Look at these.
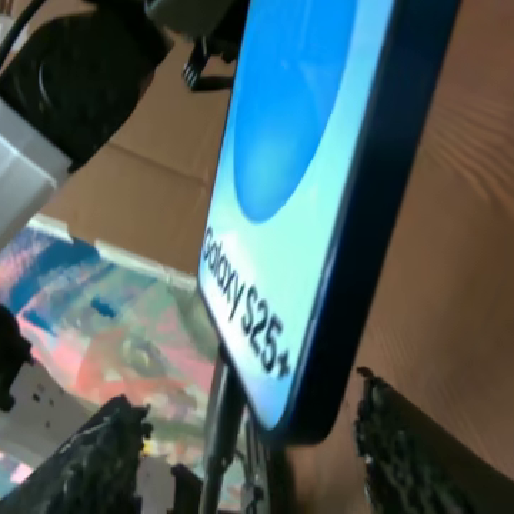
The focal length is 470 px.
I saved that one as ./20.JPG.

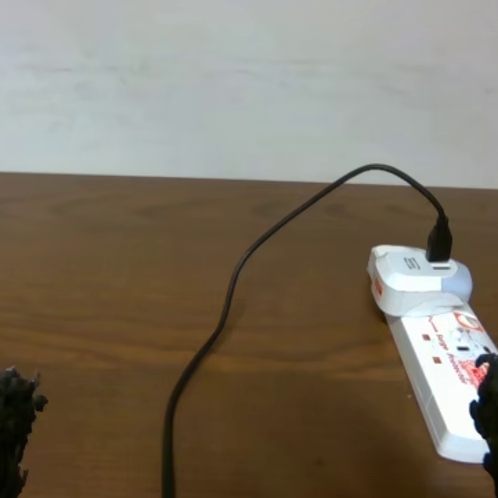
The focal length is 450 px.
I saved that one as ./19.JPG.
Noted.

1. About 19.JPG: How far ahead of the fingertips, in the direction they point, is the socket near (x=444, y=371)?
Approximately 15.9 cm.
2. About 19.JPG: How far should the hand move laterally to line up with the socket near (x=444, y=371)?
Right: 13.0 cm.
